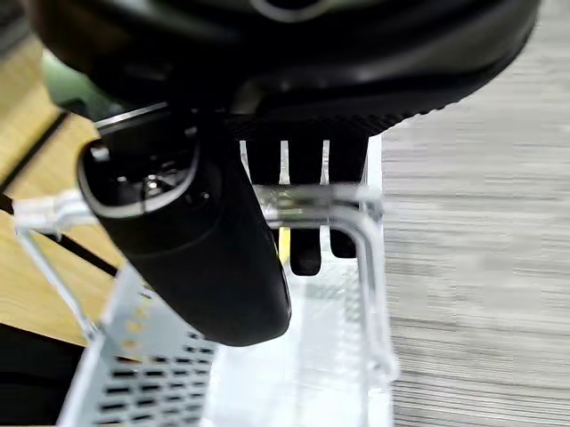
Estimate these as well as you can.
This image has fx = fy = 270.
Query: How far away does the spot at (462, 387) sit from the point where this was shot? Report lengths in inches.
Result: Around 19.2 inches.
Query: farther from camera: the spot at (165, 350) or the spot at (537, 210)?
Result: The spot at (537, 210), I'd say.
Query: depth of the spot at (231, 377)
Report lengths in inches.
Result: Around 13.4 inches.
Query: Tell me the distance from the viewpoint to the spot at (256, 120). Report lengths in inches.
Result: It's 2.4 inches away.
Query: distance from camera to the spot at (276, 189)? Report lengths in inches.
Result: Approximately 3.9 inches.
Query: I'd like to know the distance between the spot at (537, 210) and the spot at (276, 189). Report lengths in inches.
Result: About 33.6 inches, straight-line.
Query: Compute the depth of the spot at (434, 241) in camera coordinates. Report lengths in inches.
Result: 26.0 inches.
